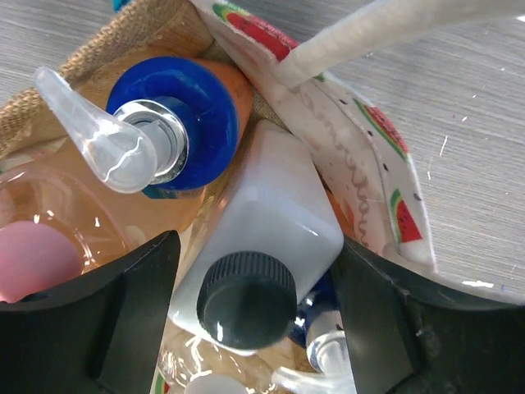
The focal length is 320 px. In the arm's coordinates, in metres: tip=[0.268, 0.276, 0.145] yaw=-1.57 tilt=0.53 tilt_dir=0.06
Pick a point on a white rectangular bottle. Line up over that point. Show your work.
White rectangular bottle: pixel (272, 211)
Spot straight below the gripper: (253, 239)
Error right in the picture ≈ 0.009 m
Error up in the picture ≈ 0.024 m
Picture right, in the arm's axes = (cos(yaw), sin(yaw)) = (cos(-1.57), sin(-1.57)) = (0.001, -1.000)
Picture up, in the arm's axes = (-sin(yaw), cos(yaw)) = (1.000, 0.001)
Move = error right × picture right + error up × picture up = 0.009 × (0.001, -1.000) + 0.024 × (1.000, 0.001) = (0.024, -0.009) m
Target = tip + move = (0.268, 0.276) + (0.024, -0.009) = (0.292, 0.267) m
Distance to move = √(0.024² + (-0.009)²) = 0.026 m
Lined up already (within 0.02 m)? 0.026 ≥ 0.02, so no
